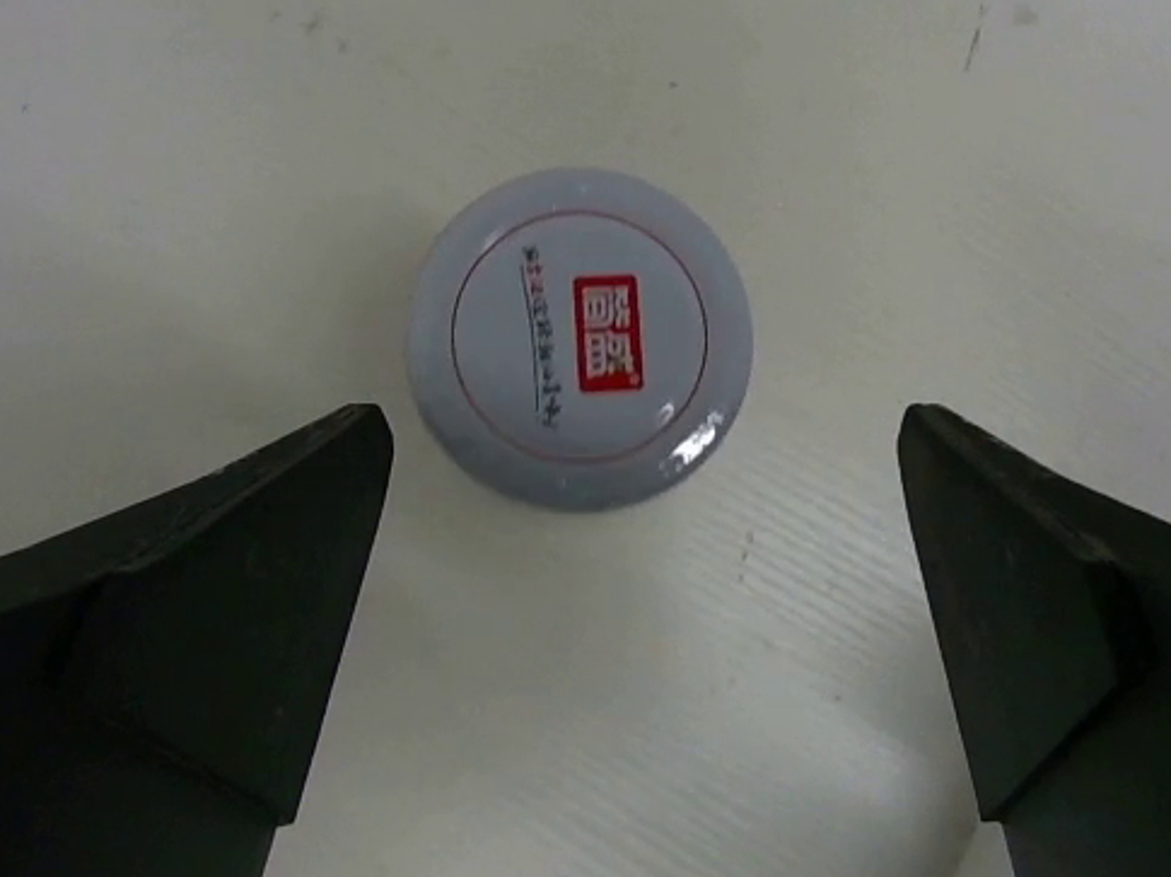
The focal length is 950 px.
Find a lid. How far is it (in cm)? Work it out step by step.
Position in the image: (583, 320)
Opposite edges: (409, 339), (752, 339)
Apparent size = 752 - 409 = 343 px
Physical size ≈ 5.9 cm
Distance = focal length × physical size / apparent size = 950 × 5.9 / 343 = 16.3 cm
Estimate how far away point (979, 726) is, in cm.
11.2
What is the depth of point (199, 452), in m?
0.24
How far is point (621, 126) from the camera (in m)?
0.27
